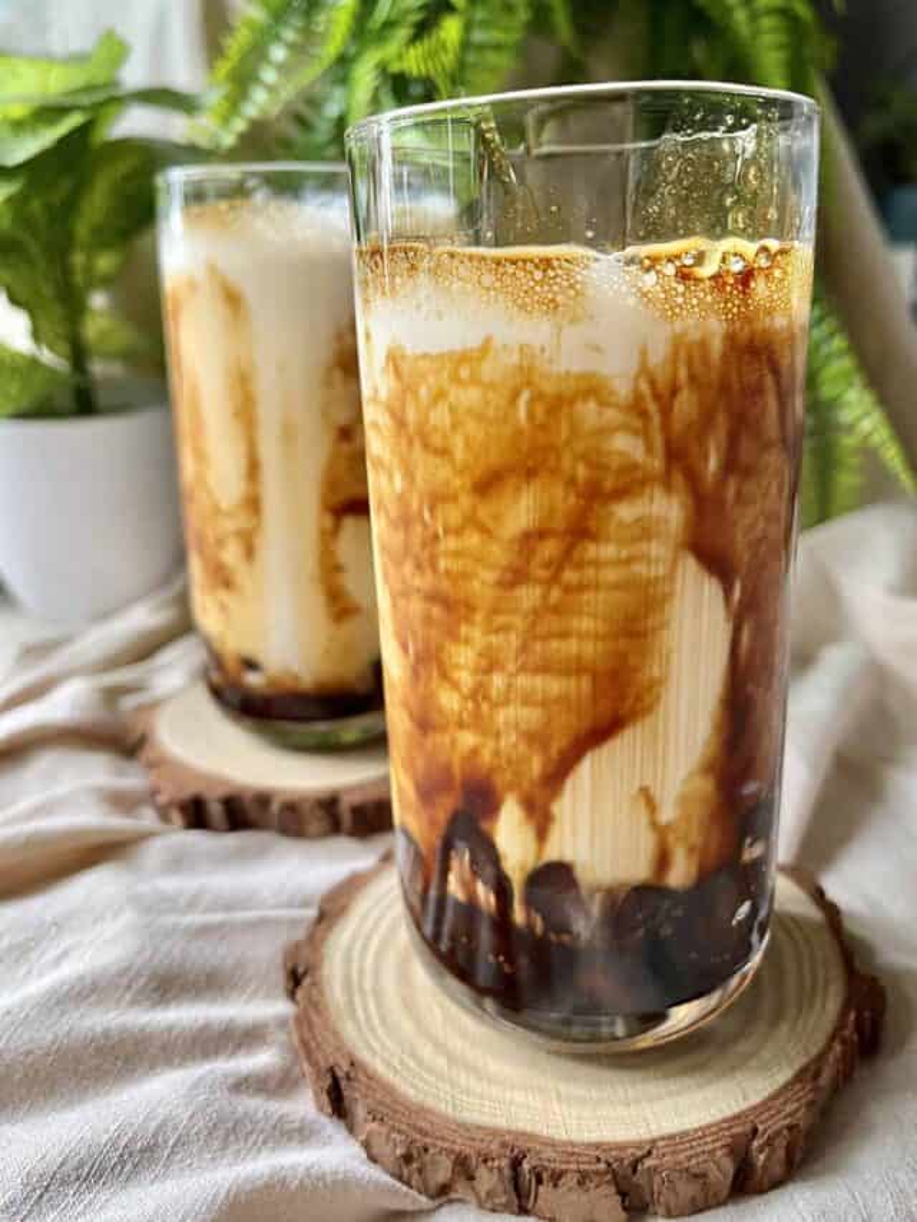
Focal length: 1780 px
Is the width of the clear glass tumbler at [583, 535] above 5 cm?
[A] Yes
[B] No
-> A
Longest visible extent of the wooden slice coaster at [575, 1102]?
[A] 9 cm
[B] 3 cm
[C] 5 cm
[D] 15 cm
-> A
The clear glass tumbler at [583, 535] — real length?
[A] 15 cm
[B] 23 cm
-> A
